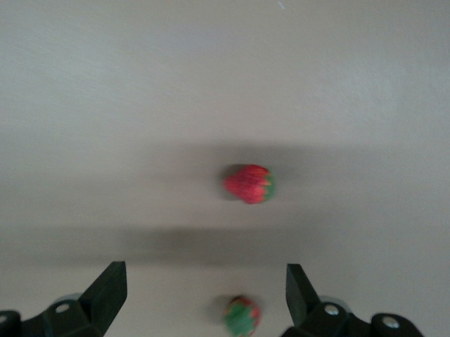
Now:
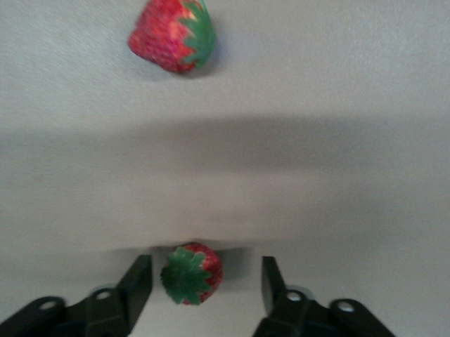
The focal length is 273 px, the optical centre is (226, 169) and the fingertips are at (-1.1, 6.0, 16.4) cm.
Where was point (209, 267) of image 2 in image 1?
[254, 315]
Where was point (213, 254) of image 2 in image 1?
[255, 306]
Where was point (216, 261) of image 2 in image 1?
[258, 311]
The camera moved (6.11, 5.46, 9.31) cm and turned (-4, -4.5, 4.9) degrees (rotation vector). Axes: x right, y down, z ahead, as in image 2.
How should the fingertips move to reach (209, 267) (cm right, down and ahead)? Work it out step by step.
In image 1: (254, 315)
Lens distortion: small
With the camera's turn undone = (254, 315) rotated by (4, 4.5, -4.9) degrees = (286, 289)
Parallax in x = 286 - 209 = 77 px
Pixels from centre = 286 - 226 = 60 px
Depth = (focal length * move right - pixels from centre * move ahead) / parallax = (273 * 6.11 - 60 * 9.31) / 77 = (1668.03 - 558.6) / 77 = 1109.43 / 77 = 14.4 cm
Right of the camera = (x - centre x) * depth / focal length = (209 - 226) * 14.4 / 273 = -0.9 cm
Down from the camera = (y - centre y) * depth / focal length = (267 - 169) * 14.4 / 273 = 5.2 cm
Offset = (right, down, depth) - fingertips = (-0.9, 5.2, 14.4) - (-1.1, 6.0, 16.4) = (0.2, -0.8, -2.0) cm
Is that point where the fingertips would close? yes
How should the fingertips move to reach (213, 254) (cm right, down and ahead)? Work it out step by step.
In image 1: (255, 306)
Lens distortion: small
With the camera's turn undone = (255, 306) rotated by (4, 4.5, -4.9) degrees = (286, 281)
Parallax in x = 286 - 213 = 73 px
Pixels from centre = 286 - 226 = 60 px
Depth = (focal length * move right - pixels from centre * move ahead) / parallax = (273 * 6.11 - 60 * 9.31) / 73 = (1668.03 - 558.6) / 73 = 1109.43 / 73 = 15.2 cm
Right of the camera = (x - centre x) * depth / focal length = (213 - 226) * 15.2 / 273 = -0.7 cm
Down from the camera = (y - centre y) * depth / focal length = (254 - 169) * 15.2 / 273 = 4.7 cm
Offset = (right, down, depth) - fingertips = (-0.7, 4.7, 15.2) - (-1.1, 6.0, 16.4) = (0.4, -1.3, -1.2) cm
Is that point where the fingertips would close? maybe
